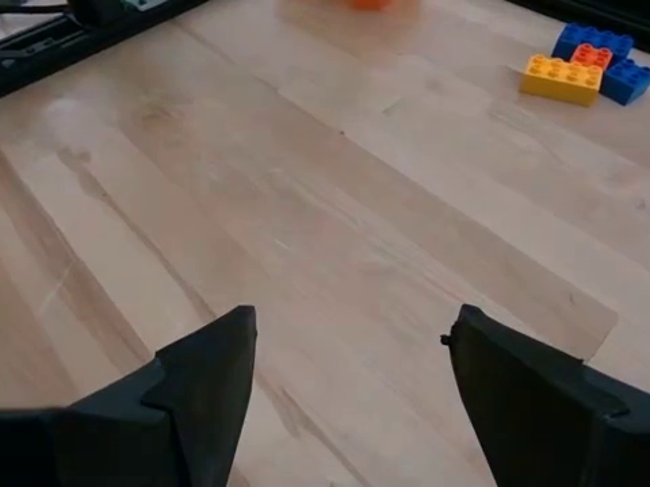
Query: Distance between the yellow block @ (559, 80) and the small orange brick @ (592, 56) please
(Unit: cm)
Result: approx. 5.2 cm
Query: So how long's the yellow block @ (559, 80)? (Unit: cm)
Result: approx. 6.4 cm
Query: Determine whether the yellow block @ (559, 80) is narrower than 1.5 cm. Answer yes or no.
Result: no
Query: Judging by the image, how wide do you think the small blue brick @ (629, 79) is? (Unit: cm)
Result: approx. 3.6 cm
